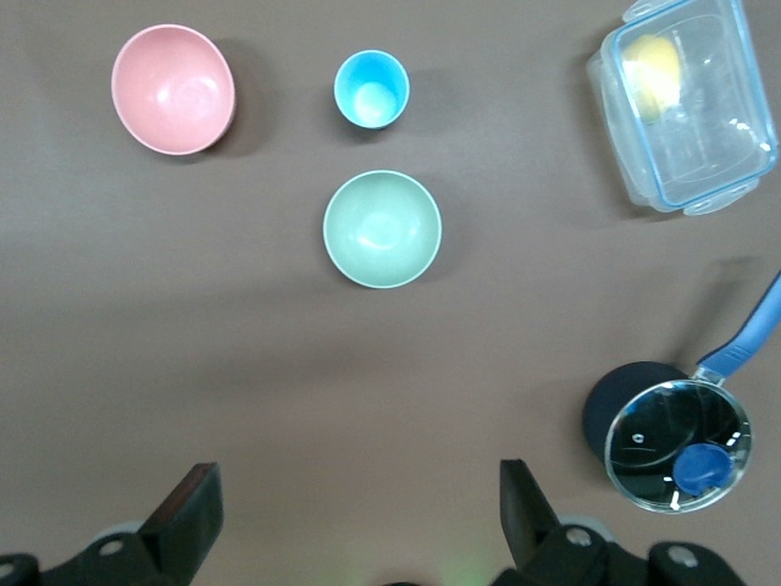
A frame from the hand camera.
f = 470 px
Operator: Distance, please: fingertips to the sage-green bowl at pixel (x=382, y=230). I need it in cm. Just the number.
Robot: 44
